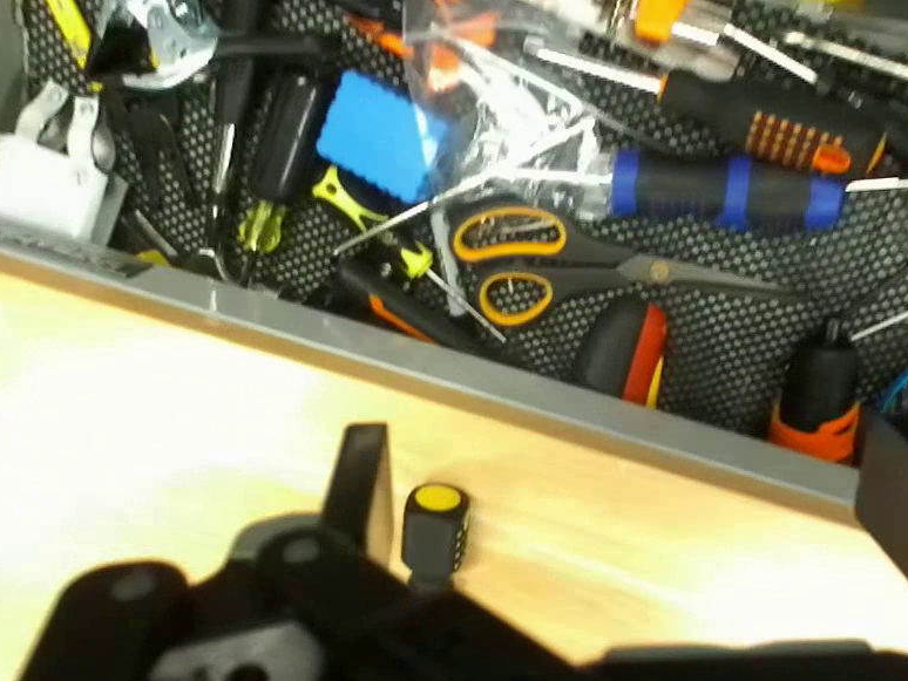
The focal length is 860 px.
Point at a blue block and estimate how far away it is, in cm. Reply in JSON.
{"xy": [381, 142], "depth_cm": 44.2}
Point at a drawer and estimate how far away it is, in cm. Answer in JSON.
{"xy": [693, 437], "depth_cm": 43.6}
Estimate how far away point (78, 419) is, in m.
0.456
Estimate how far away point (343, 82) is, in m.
0.438
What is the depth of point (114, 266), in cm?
44.9
